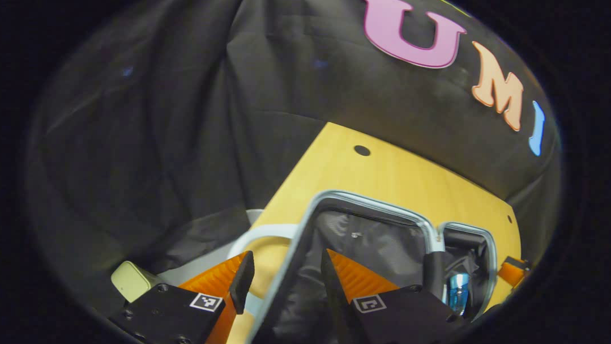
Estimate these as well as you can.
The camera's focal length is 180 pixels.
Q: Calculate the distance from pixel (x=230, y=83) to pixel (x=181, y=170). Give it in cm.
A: Somewhere around 38.6 centimetres.
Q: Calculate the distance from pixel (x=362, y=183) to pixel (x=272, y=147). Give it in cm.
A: Somewhere around 43.2 centimetres.
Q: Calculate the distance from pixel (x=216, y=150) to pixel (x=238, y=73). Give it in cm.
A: Somewhere around 32.7 centimetres.
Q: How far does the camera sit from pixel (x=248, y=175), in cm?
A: 79.7 centimetres, roughly.
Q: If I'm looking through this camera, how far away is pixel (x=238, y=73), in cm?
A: Close to 49.4 centimetres.
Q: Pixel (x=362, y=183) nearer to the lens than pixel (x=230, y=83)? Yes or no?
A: yes
